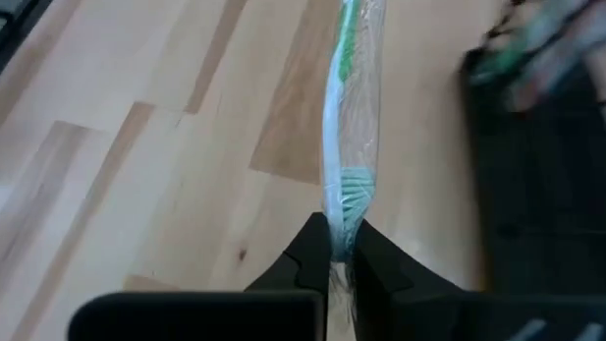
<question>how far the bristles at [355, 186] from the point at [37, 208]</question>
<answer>0.191 metres</answer>
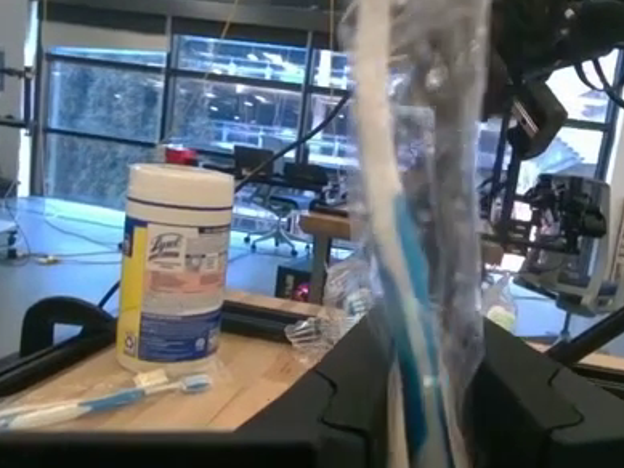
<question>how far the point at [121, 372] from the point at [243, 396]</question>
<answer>0.131 metres</answer>
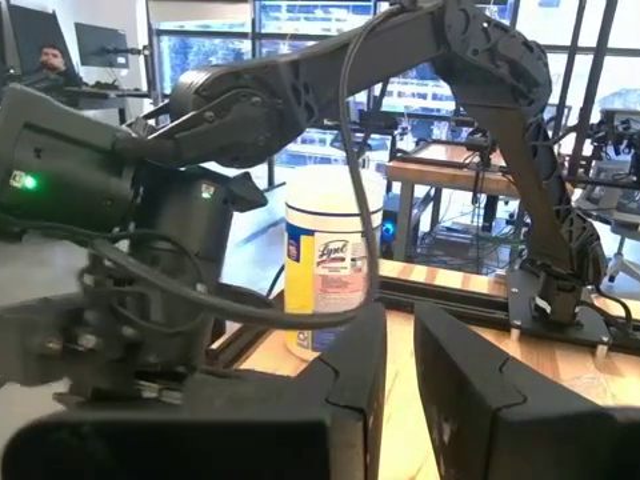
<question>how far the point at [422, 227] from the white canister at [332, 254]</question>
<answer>2.599 metres</answer>
